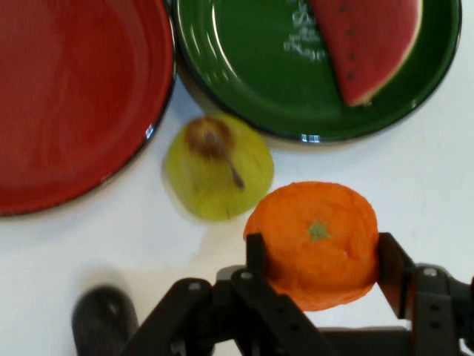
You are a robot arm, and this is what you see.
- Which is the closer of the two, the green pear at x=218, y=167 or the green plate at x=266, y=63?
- the green pear
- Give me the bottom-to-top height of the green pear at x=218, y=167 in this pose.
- 9.1 centimeters
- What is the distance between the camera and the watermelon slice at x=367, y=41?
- 34.4 centimeters
